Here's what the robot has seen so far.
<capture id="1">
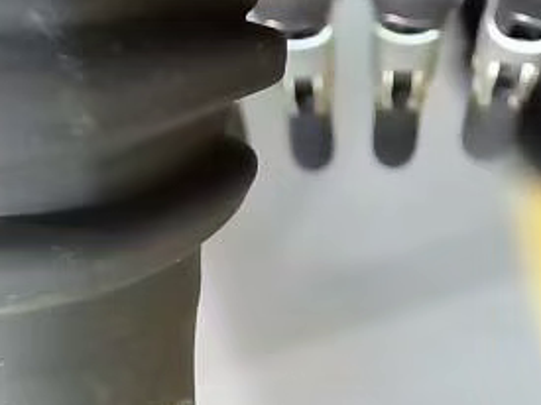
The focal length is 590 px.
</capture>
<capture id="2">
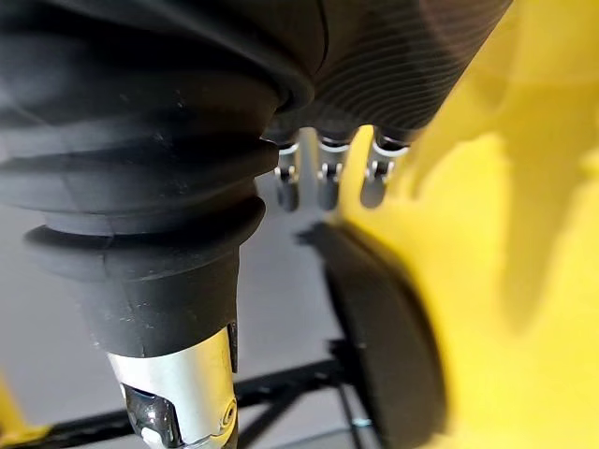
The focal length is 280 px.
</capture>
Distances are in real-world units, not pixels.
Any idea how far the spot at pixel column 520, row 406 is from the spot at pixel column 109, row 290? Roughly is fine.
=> 0.18 meters
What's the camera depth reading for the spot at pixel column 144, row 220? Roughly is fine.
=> 0.06 meters
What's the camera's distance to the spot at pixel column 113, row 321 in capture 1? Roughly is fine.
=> 0.07 meters
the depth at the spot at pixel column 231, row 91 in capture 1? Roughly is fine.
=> 0.06 meters
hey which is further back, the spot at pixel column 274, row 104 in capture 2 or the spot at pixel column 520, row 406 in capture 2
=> the spot at pixel column 520, row 406 in capture 2
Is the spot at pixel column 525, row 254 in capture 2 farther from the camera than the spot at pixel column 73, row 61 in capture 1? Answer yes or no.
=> yes
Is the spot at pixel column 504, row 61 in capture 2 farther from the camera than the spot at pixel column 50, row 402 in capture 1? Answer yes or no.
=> yes
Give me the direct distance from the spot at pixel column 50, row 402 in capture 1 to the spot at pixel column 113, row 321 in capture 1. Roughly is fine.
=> 0.01 meters
